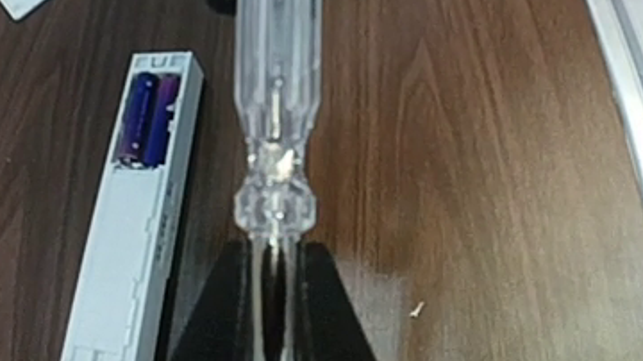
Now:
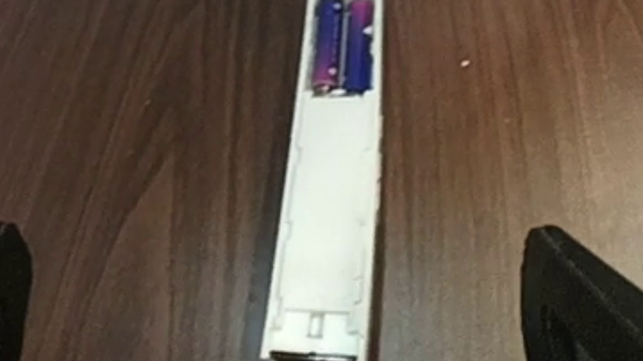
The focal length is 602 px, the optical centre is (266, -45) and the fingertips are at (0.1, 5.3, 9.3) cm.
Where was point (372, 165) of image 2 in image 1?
[153, 232]
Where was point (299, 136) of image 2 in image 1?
[101, 203]
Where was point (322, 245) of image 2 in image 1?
[105, 297]
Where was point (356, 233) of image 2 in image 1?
[132, 289]
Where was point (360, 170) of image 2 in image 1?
[142, 236]
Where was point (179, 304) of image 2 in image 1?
[19, 332]
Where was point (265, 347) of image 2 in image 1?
out of view
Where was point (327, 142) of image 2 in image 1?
[120, 209]
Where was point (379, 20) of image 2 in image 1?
[183, 97]
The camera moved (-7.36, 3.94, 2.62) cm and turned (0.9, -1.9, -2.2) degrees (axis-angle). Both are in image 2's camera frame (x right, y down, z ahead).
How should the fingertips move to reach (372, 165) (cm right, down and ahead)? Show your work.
Match in image 1: (153, 232)
Lens distortion: too large to triangulate
Depth ≈ 18.1 cm
Right of the camera ≈ 3.4 cm
Down from the camera ≈ 6.6 cm
From the fingertips = (right, down, depth) - fingertips = (3.4, 6.6, 18.1) - (0.1, 5.3, 9.3) = (3.3, 1.3, 8.8) cm
Between the fingers? no
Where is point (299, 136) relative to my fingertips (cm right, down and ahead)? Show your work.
Match in image 1: (101, 203)
Lens distortion: too large to triangulate
Depth ≈ 19.5 cm
Right of the camera = (x - centre x) · depth / focal length = (299 - 266) · 19.5 / 602 = 1.1 cm
Down from the camera = (y - centre y) · depth / focal length = (136 - (-45)) · 19.5 / 602 = 5.9 cm
From the fingertips = (right, down, depth) - fingertips = (1.1, 5.9, 19.5) - (0.1, 5.3, 9.3) = (1.0, 0.6, 10.2) cm
Between the fingers? no
